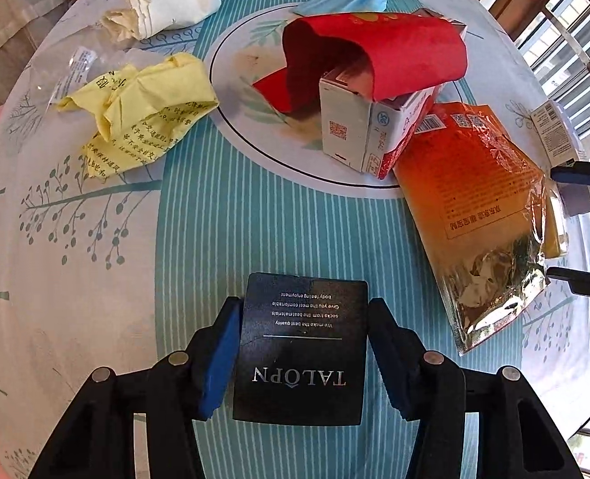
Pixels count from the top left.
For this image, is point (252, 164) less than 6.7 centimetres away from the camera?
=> No.
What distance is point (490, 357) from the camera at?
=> 11.4 centimetres.
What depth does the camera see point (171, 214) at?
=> 11.9 centimetres.
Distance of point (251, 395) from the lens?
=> 9.3 centimetres.
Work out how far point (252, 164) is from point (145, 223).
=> 5.9 centimetres.
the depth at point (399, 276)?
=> 12.0 centimetres.
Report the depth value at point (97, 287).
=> 10.9 centimetres.
